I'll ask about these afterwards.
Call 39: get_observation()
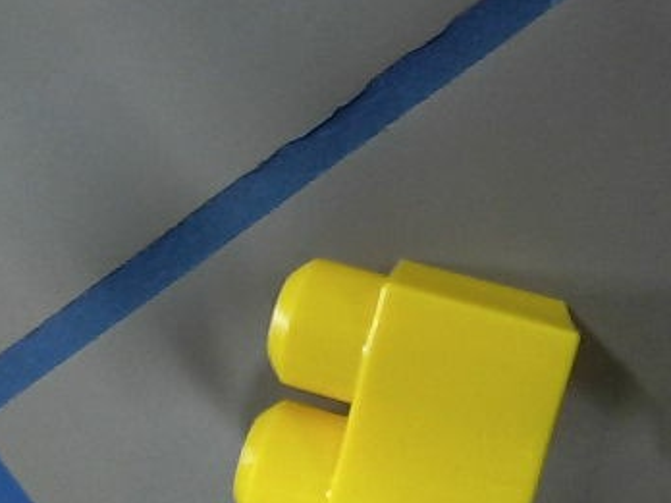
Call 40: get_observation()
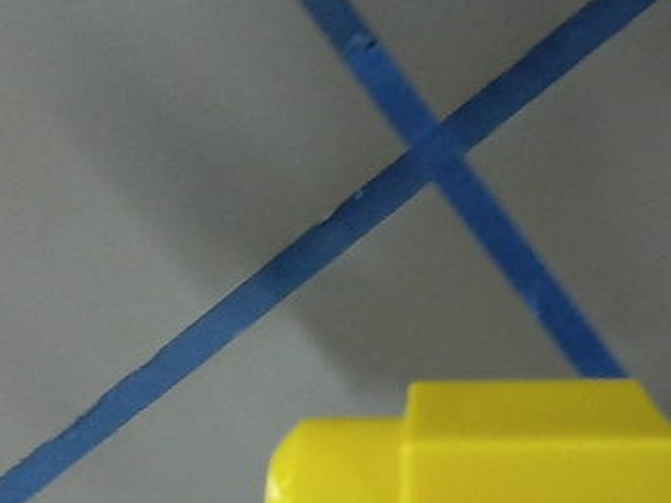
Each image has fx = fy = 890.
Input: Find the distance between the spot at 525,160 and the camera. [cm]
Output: 22.3 cm
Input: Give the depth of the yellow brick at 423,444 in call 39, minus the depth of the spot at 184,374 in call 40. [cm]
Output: -7.6 cm
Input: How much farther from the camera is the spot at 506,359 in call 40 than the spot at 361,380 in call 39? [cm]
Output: 6.2 cm
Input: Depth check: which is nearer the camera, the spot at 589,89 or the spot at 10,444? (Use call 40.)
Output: the spot at 589,89
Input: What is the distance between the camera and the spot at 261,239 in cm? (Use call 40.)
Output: 23.5 cm
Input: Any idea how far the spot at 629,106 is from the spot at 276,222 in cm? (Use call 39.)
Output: 7.8 cm
